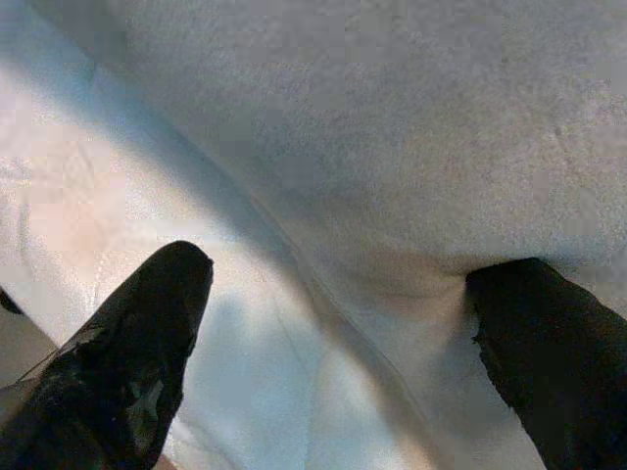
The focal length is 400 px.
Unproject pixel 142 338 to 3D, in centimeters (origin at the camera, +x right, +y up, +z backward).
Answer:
(-2.8, -1.8, -6.7)

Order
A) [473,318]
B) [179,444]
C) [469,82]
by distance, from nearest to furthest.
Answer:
[469,82] → [473,318] → [179,444]

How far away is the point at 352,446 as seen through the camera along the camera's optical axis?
16.0 centimetres

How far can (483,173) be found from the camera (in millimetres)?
68

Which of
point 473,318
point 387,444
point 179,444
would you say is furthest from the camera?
point 179,444

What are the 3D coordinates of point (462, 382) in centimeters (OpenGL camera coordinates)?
(3.9, -3.8, -10.2)

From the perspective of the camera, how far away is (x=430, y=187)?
7.1 centimetres

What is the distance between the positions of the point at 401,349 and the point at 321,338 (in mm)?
64

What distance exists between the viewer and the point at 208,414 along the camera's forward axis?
168 millimetres

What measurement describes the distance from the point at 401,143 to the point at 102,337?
5.8 cm

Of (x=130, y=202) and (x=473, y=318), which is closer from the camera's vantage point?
(x=473, y=318)

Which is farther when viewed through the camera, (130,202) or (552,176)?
(130,202)

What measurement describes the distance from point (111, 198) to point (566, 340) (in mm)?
176

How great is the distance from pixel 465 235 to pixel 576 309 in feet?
0.075

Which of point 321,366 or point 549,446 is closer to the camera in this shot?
point 549,446

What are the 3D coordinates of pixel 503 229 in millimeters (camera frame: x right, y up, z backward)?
(35, 1, -72)

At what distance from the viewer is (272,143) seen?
74mm

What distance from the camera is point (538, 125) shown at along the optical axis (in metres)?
0.063

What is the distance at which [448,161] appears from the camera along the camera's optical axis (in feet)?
0.222

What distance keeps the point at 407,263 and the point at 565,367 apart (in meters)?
0.032

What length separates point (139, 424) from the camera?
66 mm

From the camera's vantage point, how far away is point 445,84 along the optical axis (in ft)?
0.202

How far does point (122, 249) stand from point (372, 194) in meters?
0.140
